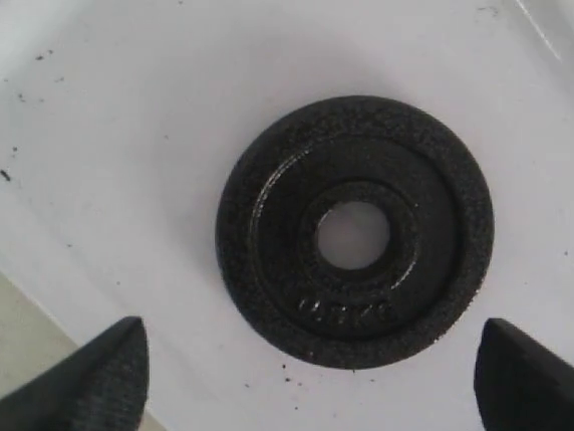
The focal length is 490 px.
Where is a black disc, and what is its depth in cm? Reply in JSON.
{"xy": [377, 151], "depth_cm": 15.3}
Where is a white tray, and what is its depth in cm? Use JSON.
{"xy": [130, 143], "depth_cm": 16.2}
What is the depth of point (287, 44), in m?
0.158
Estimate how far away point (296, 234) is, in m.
0.157
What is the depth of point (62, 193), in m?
0.164
